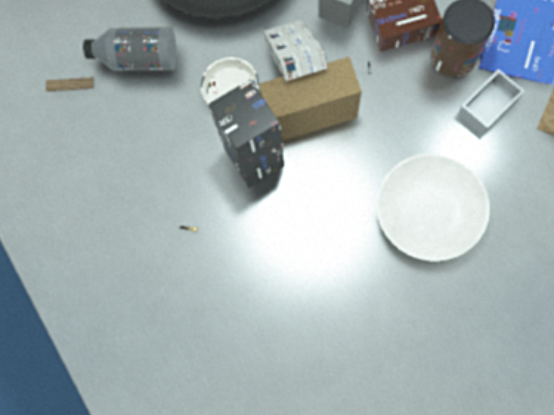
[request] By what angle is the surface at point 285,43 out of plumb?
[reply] 48°.
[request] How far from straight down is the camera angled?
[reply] 16°.
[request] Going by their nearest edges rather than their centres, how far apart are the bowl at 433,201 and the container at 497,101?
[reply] 7 cm.
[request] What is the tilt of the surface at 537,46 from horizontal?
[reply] 15°.
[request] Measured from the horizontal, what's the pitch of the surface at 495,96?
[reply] 0°.
